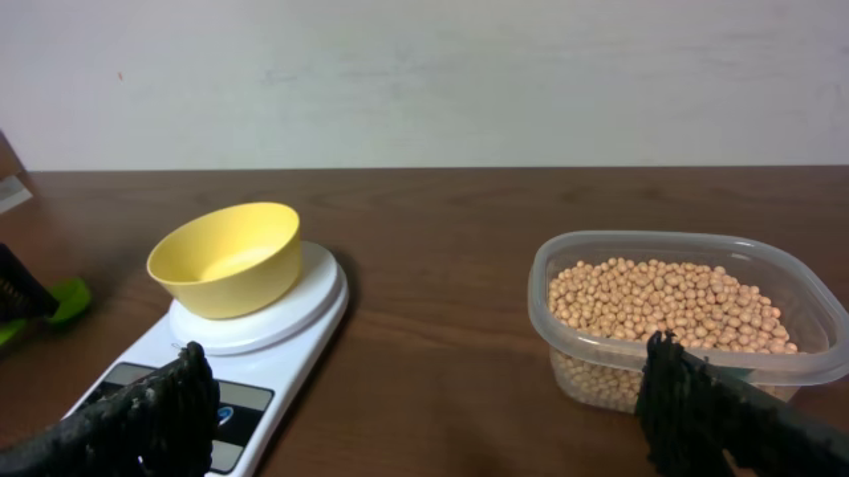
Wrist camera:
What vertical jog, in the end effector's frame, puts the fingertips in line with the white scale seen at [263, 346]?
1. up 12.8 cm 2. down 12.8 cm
2
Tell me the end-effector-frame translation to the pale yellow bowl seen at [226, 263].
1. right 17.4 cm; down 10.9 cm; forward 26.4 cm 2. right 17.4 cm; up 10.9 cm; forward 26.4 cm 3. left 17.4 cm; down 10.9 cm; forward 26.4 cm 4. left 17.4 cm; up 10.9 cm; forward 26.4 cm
3
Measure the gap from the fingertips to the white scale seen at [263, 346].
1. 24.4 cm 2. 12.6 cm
1
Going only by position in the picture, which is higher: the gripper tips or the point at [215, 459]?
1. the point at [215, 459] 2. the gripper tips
2
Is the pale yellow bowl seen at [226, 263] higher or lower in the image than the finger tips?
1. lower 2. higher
2
